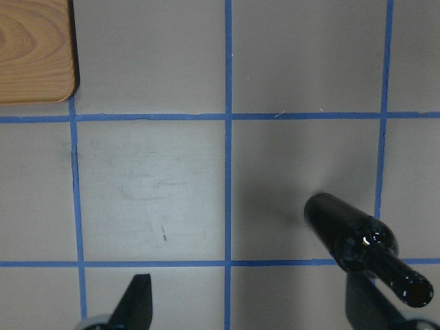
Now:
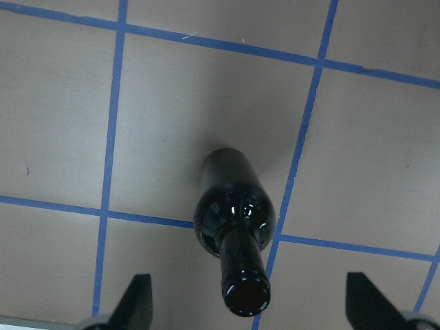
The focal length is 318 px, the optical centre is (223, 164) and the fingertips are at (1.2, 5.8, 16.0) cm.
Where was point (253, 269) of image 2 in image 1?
[413, 274]
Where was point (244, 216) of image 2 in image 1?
[377, 242]
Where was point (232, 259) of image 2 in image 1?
[393, 271]
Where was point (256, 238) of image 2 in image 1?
[394, 254]
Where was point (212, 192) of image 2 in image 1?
[343, 230]
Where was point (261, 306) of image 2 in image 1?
[430, 296]
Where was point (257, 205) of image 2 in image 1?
[382, 232]
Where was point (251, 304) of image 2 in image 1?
[422, 298]
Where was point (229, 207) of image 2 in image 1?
[361, 238]
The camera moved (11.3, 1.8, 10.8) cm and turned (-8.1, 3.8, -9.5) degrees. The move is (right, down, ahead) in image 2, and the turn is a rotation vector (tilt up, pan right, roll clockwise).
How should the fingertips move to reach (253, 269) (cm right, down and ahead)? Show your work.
Match in image 1: (413, 274)
Lens distortion: small
With the camera's turn undone = (413, 274) rotated by (8.1, -3.8, 9.5) degrees = (363, 249)
Shift in x = 363 - 253 = 110 px
Pixels from centre = 363 - 223 = 140 px
Depth = (focal length * move right - pixels from centre * move ahead) / shift = (318 * 11.3 - 140 * 10.8) / 110 = (3593.4 - 1512) / 110 = 2081.4 / 110 = 18.9 cm
Right of the camera = (x - centre x) * depth / focal length = (253 - 223) * 18.9 / 318 = 1.8 cm
Down from the camera = (y - centre y) * depth / focal length = (269 - 164) * 18.9 / 318 = 6.2 cm
From the fingertips = (right, down, depth) - fingertips = (1.8, 6.2, 18.9) - (1.2, 5.8, 16.0) = (0.6, 0.4, 2.9) cm
Would the fingertips close on that exact spot? no
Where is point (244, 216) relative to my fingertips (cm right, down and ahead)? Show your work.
Match in image 1: (377, 242)
Lens distortion: small
With the camera's turn undone = (377, 242) rotated by (8.1, -3.8, 9.5) degrees = (337, 215)
Shift in x = 337 - 244 = 93 px
Pixels from centre = 337 - 223 = 114 px
Depth = (focal length * move right - pixels from centre * move ahead) / shift = (318 * 11.3 - 114 * 10.8) / 93 = (3593.4 - 1231.2) / 93 = 2362.2 / 93 = 25.4 cm
Right of the camera = (x - centre x) * depth / focal length = (244 - 223) * 25.4 / 318 = 1.7 cm
Down from the camera = (y - centre y) * depth / focal length = (216 - 164) * 25.4 / 318 = 4.2 cm
From the fingertips = (right, down, depth) - fingertips = (1.7, 4.2, 25.4) - (1.2, 5.8, 16.0) = (0.5, -1.6, 9.4) cm
Would the fingertips close on that exact spot? no
